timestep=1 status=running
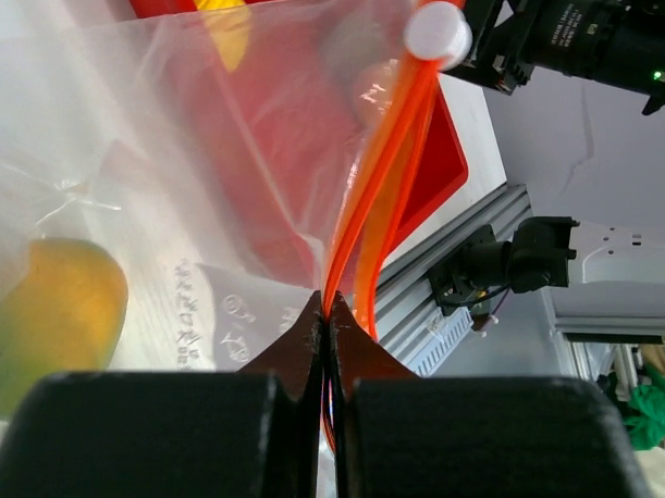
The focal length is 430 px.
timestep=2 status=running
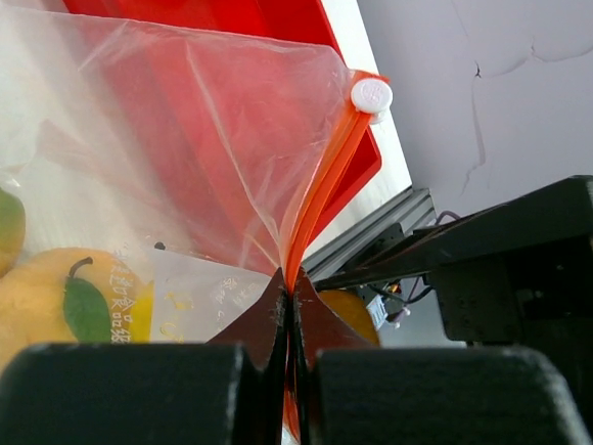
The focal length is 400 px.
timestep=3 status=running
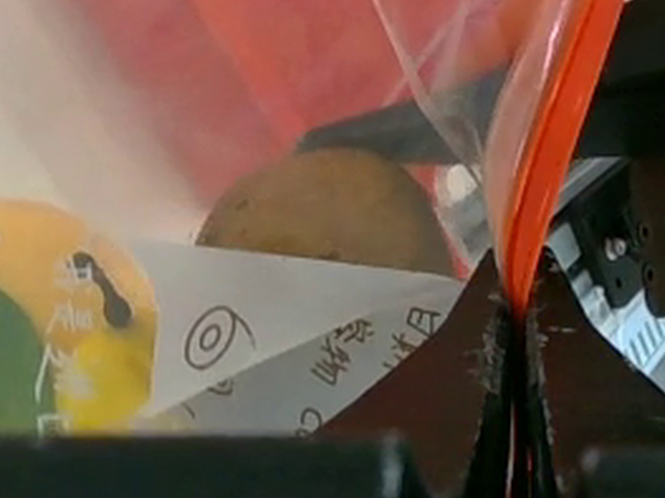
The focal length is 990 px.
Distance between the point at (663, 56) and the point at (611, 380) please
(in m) 0.120 meters
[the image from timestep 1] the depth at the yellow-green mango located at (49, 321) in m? 0.244 meters
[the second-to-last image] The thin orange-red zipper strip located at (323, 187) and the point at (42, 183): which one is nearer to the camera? the thin orange-red zipper strip located at (323, 187)
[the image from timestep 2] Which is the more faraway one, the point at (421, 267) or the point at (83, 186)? the point at (83, 186)
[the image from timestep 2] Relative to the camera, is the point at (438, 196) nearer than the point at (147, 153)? nope
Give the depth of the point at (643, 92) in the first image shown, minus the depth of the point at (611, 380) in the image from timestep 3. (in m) 0.229 meters
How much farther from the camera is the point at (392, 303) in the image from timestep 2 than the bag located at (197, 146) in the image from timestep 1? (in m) 0.295 meters
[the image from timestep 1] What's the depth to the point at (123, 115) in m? 0.317 meters
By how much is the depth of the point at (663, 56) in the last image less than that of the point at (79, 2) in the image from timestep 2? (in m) 0.104 meters
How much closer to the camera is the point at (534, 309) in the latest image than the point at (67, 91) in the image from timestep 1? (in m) 0.174 meters
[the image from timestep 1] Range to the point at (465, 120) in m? 0.683 meters
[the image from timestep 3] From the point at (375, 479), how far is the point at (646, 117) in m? 0.192 meters
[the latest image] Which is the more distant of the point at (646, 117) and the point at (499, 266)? the point at (646, 117)
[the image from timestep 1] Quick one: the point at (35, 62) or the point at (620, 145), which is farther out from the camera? the point at (620, 145)
